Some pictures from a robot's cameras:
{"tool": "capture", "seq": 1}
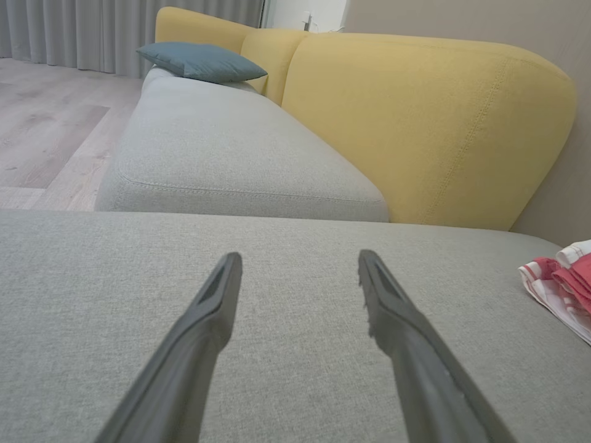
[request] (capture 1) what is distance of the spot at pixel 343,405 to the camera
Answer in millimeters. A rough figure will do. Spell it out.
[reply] one hundred sixty-nine millimetres
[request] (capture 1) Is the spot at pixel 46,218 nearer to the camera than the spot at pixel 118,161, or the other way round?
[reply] the spot at pixel 46,218
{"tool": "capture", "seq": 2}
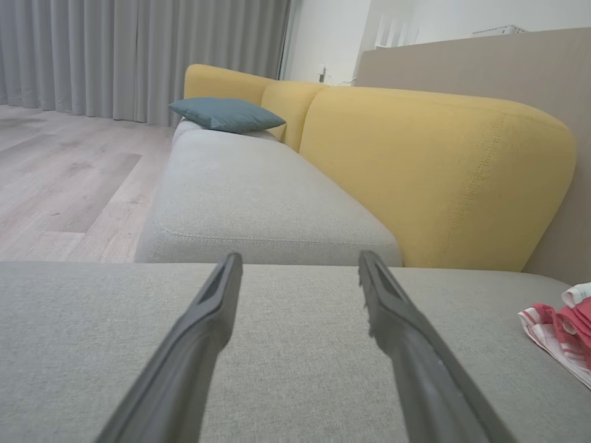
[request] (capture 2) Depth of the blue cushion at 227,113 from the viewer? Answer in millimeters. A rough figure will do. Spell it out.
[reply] one thousand five hundred sixty-three millimetres
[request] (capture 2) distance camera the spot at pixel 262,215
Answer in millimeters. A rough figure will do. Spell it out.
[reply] six hundred seventeen millimetres
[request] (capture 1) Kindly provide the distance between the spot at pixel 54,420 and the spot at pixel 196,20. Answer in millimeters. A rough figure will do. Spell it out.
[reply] two thousand eight hundred five millimetres
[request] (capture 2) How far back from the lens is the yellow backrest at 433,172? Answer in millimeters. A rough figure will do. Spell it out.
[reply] six hundred seventy-nine millimetres
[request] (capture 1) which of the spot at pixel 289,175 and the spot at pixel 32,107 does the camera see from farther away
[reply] the spot at pixel 32,107
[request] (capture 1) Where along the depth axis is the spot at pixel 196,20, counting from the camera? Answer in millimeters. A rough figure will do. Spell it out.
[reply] two thousand three hundred twenty-three millimetres
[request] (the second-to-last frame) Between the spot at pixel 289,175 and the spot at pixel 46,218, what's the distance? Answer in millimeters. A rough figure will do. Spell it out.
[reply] three hundred eighty millimetres
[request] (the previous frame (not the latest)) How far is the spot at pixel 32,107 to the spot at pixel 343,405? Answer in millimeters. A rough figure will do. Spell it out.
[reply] two thousand two hundred seventeen millimetres
